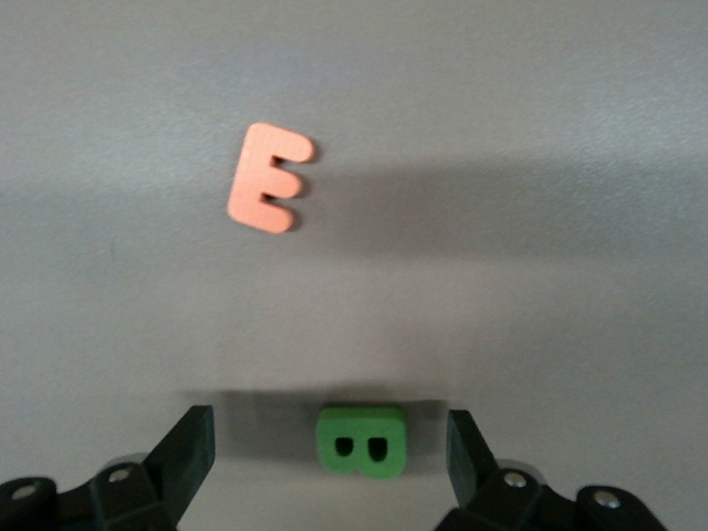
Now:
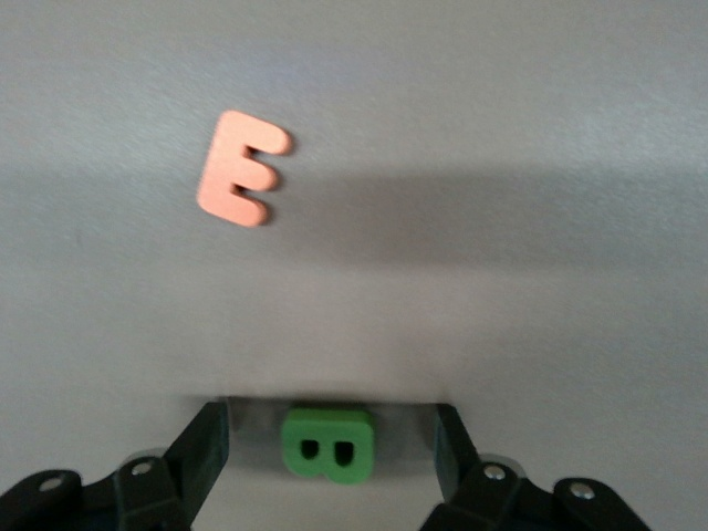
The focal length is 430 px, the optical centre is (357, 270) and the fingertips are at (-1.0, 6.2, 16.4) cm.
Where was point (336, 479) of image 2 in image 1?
[371, 474]
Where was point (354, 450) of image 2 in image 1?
[388, 446]
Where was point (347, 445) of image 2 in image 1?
[381, 440]
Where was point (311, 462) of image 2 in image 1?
[346, 459]
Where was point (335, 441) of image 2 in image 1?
[369, 438]
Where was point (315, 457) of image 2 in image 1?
[350, 454]
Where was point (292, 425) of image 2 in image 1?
[326, 423]
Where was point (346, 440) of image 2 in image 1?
[380, 436]
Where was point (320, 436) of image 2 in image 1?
[354, 433]
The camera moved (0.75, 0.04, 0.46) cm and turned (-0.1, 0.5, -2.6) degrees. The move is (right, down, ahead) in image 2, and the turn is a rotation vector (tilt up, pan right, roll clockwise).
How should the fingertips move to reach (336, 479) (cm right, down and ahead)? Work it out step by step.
Same point in image 1: (371, 474)
Lens distortion: small
With the camera's turn undone = (371, 474) rotated by (0.1, -0.5, 2.6) degrees = (358, 473)
Disparity in x = 358 − 336 = 22 px
Pixels from centre = 358 − 357 = 1 px
Depth = (focal length × move right − pixels from centre × move ahead) ÷ disparity = (430 × 0.75 − 1 × 0.46) ÷ 22 = (322.5 − 0.46) ÷ 22 = 322.04 ÷ 22 = 14.6 cm
Right of the camera = (x − centre x) × depth ÷ focal length = (336 − 357) × 14.6 ÷ 430 = -0.7 cm
Down from the camera = (y − centre y) × depth ÷ focal length = (479 − 270) × 14.6 ÷ 430 = 7.1 cm
Offset = (right, down, depth) − fingertips = (-0.7, 7.1, 14.6) − (-1.0, 6.2, 16.4) = (0.3, 0.9, -1.8) cm
If I closed now, would that point be between the fingertips? yes
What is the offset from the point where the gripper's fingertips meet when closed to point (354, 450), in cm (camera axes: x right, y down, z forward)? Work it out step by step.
Same point in image 1: (388, 446)
Lens distortion: small
With the camera's turn undone = (388, 446) rotated by (0.1, -0.5, 2.6) degrees = (376, 446)
Disparity in x = 376 − 354 = 22 px
Pixels from centre = 376 − 357 = 19 px
Depth = (focal length × move right − pixels from centre × move ahead) ÷ disparity = (430 × 0.75 − 19 × 0.46) ÷ 22 = (322.5 − 8.74) ÷ 22 = 313.76 ÷ 22 = 14.3 cm
Right of the camera = (x − centre x) × depth ÷ focal length = (354 − 357) × 14.3 ÷ 430 = -0.1 cm
Down from the camera = (y − centre y) × depth ÷ focal length = (450 − 270) × 14.3 ÷ 430 = 6.0 cm
Offset = (right, down, depth) − fingertips = (-0.1, 6.0, 14.3) − (-1.0, 6.2, 16.4) = (0.9, -0.2, -2.1) cm
If I closed now, would that point be between the fingertips? yes
